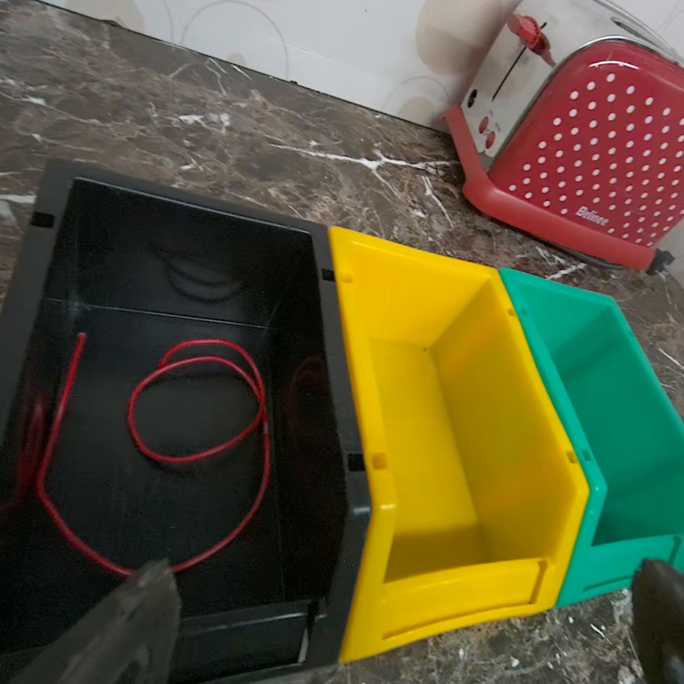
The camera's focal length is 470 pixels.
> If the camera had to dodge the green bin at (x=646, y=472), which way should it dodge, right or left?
Left.
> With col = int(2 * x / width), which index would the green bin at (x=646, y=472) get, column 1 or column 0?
Column 1.
